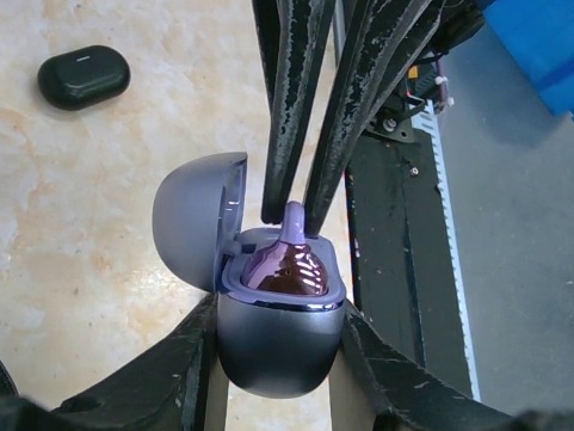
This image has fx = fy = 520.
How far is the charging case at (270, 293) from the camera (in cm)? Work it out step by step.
Physical span ~ 5.4 cm
Endpoints: (195, 160), (320, 382)
Span in pixels = sqrt((320 - 195)**2 + (382 - 160)**2) = 255 px
Distance from the camera = focal length * physical span / span in pixels = 520 * 5.4 / 255 = 11.0 cm
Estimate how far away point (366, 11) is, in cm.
9.7
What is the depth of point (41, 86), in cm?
34.8
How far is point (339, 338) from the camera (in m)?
0.11
